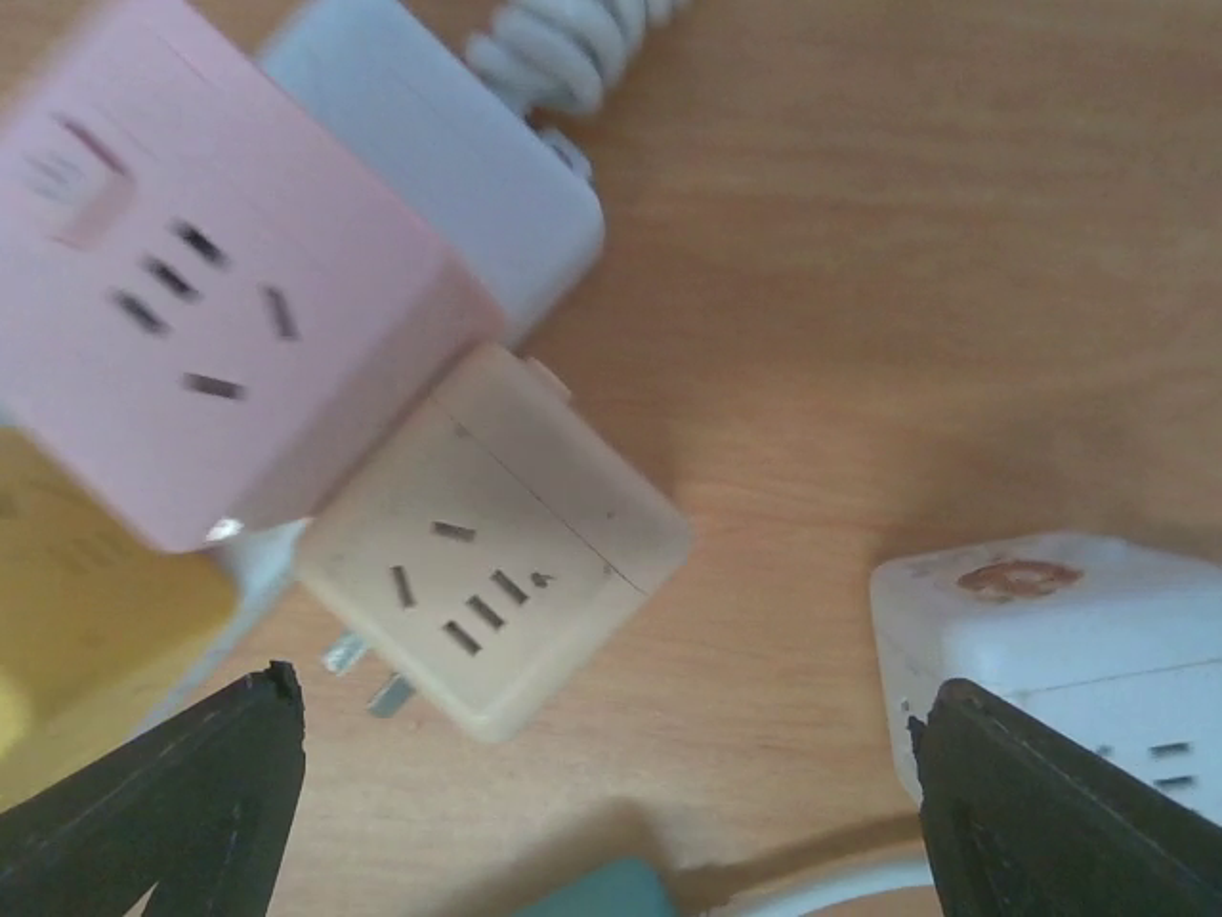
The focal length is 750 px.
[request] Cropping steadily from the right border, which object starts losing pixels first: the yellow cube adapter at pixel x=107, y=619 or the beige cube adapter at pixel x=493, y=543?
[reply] The beige cube adapter
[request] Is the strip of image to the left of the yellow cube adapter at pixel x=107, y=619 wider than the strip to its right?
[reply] No
